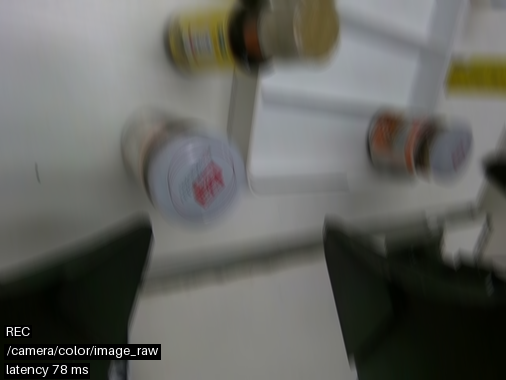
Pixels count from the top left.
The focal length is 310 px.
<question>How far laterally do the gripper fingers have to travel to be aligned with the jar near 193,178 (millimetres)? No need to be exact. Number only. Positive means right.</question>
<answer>-27</answer>
